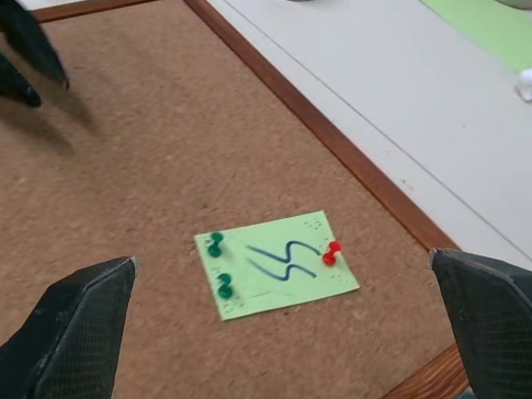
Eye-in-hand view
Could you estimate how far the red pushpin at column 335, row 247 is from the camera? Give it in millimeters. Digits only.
224
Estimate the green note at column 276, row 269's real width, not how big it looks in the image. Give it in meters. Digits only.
0.066
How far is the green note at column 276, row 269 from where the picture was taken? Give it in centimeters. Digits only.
22.7
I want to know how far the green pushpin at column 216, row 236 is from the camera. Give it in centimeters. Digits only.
22.3
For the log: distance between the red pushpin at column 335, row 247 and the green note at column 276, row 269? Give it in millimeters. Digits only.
32
